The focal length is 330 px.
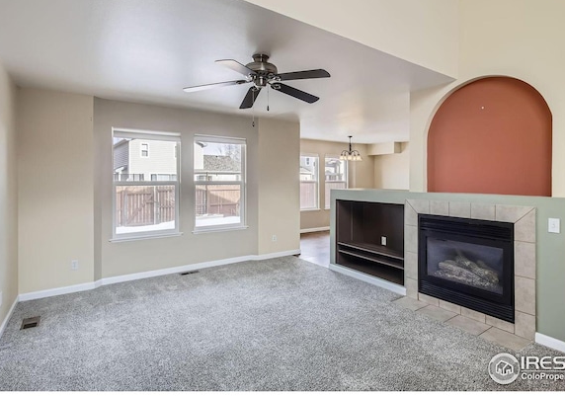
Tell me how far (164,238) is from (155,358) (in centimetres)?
262

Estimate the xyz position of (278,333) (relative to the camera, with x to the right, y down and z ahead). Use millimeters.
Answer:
(-35, 1220, 2956)

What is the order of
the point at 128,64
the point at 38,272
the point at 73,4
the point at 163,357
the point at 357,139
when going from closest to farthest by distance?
the point at 73,4, the point at 163,357, the point at 128,64, the point at 38,272, the point at 357,139

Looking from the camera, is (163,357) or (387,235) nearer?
(163,357)

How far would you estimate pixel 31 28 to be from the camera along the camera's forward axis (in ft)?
7.92

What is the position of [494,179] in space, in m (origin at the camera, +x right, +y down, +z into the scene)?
(2.17, -0.19, 3.25)

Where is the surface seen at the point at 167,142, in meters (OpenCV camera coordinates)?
(-1.75, -0.85, 5.01)

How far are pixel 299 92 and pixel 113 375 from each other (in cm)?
268

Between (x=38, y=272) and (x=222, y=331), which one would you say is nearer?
(x=222, y=331)

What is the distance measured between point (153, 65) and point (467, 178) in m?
3.44

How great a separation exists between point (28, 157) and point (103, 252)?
1.46 metres

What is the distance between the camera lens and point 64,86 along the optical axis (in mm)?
3808

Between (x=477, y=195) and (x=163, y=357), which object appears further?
(x=477, y=195)

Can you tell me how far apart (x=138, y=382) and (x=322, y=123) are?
5187 mm

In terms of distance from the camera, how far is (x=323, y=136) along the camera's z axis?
8.17 meters

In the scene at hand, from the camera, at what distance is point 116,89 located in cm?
394

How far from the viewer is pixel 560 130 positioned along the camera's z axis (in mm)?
2632

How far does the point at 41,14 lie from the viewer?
7.25 feet

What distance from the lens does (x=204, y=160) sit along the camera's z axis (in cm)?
535

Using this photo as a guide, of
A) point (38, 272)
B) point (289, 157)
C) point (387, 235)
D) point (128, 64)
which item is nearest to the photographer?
point (128, 64)

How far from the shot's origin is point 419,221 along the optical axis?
3.69m

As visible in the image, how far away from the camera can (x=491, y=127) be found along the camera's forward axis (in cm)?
323

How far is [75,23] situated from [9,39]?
727 mm
